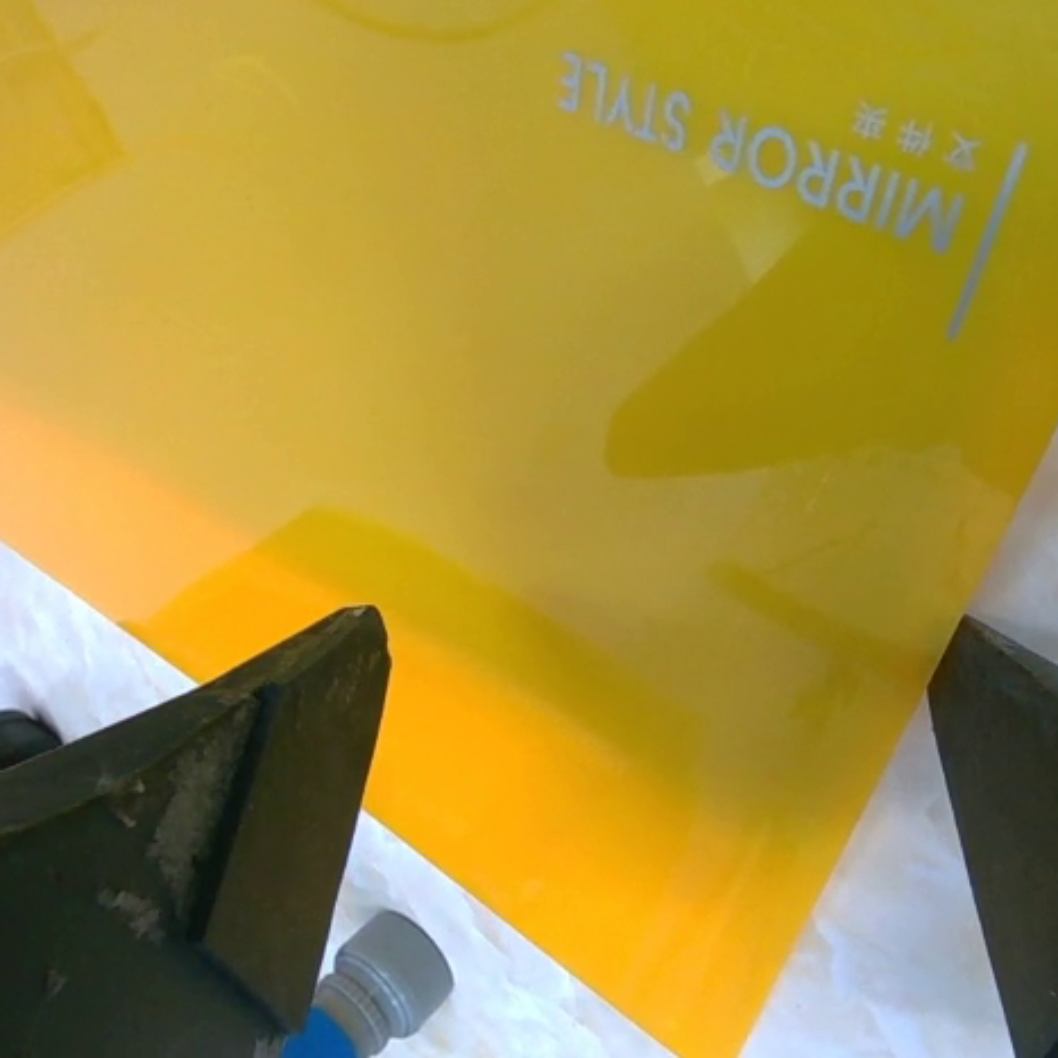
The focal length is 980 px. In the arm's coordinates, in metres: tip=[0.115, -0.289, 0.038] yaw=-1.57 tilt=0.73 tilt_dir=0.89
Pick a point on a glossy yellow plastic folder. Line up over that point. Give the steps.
Glossy yellow plastic folder: at (424, 356)
Where the gripper would land: (687, 612)
Offset right in the image ≈ -0.050 m
Offset up in the image ≈ 0.035 m
Image right, in the arm's axes = (cos(yaw), sin(yaw)) = (cos(-1.57), sin(-1.57)) = (0.001, -1.000)
Image up, in the arm's axes = (-sin(yaw), cos(yaw)) = (1.000, 0.001)
Move = offset right × image right + offset up × image up = -0.050 × (0.001, -1.000) + 0.035 × (1.000, 0.001) = (0.035, 0.050) m
New position = tip + move = (0.115, -0.289) + (0.035, 0.050) = (0.150, -0.239) m
Distance to move = √(0.035² + 0.050²) = 0.061 m
Lined up before moving (within 0.02 m)? 0.061 ≥ 0.02, so no
